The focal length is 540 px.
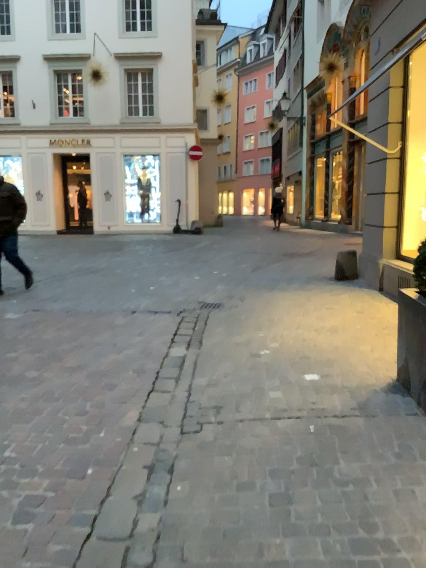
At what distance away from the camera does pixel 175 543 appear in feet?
6.45

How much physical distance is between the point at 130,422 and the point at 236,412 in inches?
23.5

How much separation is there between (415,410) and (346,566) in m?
1.36

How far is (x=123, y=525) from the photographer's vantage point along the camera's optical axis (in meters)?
2.07

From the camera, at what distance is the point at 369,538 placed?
1.95 meters

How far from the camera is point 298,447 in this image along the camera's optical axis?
2.62m

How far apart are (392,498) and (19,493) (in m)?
1.54

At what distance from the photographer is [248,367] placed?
3.85 metres

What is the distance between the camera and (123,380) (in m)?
3.63

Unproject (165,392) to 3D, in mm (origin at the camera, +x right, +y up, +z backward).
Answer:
(-301, -692, -3428)

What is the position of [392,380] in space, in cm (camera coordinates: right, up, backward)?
(114, -61, -345)

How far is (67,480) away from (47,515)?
0.26 m

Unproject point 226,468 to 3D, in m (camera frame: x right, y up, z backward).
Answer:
(0.06, -0.85, -2.48)

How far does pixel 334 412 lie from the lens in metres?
3.01

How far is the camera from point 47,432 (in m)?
2.83

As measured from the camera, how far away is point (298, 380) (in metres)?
3.55

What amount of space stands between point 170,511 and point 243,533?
1.07 feet
